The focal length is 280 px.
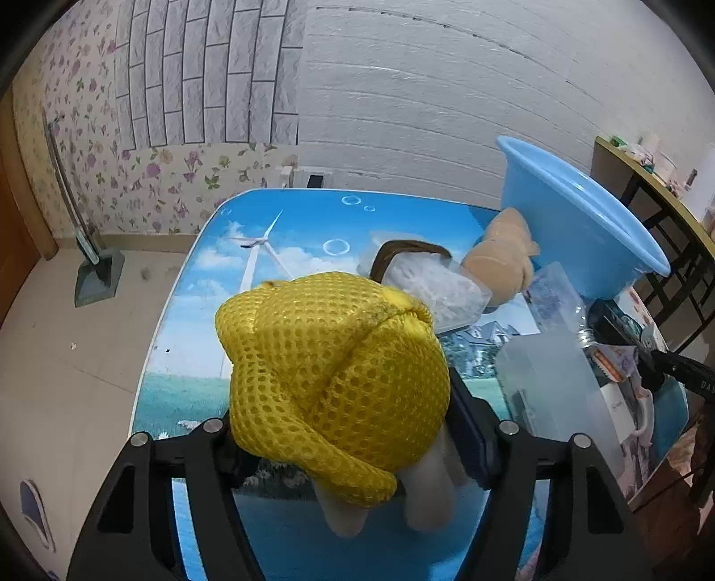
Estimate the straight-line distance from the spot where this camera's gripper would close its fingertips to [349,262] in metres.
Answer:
0.10

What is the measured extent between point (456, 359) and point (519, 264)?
83mm

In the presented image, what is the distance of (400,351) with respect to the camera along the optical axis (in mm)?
75

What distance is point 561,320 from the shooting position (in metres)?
0.16

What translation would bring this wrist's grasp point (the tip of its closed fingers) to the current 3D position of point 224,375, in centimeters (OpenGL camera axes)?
(-7.4, -0.7, -0.3)

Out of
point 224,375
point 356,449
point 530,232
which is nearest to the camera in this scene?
point 356,449

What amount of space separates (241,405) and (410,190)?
0.78 meters

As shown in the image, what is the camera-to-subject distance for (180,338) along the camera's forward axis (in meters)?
0.14

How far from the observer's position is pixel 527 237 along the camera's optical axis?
196 millimetres

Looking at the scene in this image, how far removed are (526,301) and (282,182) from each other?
0.67 metres

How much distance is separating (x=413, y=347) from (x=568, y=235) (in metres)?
0.20

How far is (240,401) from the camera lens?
6.5cm

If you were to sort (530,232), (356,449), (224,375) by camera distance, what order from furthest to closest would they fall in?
(530,232) > (224,375) > (356,449)

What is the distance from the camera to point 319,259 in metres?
0.20

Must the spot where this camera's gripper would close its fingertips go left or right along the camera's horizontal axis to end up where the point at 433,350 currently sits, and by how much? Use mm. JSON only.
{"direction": "right", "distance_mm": 24}

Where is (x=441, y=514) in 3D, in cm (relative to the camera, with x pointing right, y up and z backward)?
(3.2, -8.3, -7.8)

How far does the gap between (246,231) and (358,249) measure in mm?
98

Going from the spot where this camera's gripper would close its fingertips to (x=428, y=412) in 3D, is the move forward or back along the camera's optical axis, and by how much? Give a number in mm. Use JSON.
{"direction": "back", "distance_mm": 52}

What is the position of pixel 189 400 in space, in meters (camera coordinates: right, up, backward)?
(-0.091, -0.054, -0.119)

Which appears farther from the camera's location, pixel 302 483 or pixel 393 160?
pixel 393 160

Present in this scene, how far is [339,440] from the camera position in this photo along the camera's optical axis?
0.216ft

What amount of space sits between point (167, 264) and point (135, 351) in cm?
37.6

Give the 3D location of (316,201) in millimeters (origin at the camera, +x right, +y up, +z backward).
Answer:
(-43, 96, -259)

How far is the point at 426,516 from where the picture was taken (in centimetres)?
7.8

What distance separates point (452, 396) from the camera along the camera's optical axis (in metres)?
0.09

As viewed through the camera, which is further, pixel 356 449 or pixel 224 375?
pixel 224 375
